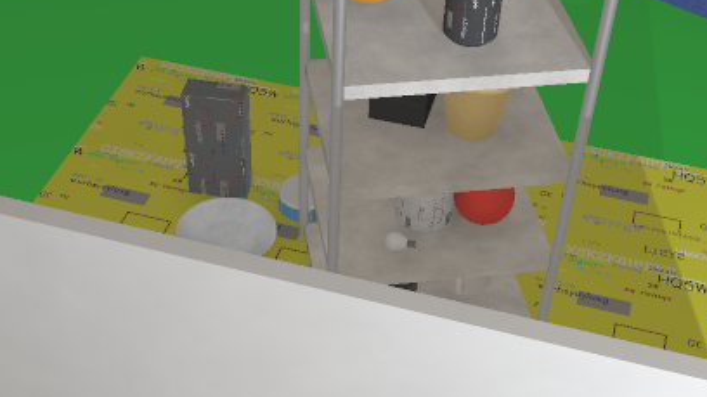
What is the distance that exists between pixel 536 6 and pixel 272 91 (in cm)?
72.9

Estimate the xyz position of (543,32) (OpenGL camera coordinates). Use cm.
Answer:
(21.7, 19.0, -133.2)

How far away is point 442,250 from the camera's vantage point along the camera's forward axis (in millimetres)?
1483

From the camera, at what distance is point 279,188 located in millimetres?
1766

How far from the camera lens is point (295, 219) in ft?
5.738

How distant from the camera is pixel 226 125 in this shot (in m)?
1.699

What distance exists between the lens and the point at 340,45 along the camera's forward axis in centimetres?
119.7

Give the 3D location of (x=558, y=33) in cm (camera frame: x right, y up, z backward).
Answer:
(23.5, 18.8, -133.1)

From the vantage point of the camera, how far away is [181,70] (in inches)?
80.51

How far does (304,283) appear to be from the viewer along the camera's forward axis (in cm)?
88.5

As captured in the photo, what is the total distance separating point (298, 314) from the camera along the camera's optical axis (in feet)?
2.974

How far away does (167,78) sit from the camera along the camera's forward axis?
79.70 inches

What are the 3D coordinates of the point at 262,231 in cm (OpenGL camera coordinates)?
(-13.7, -5.0, -172.5)
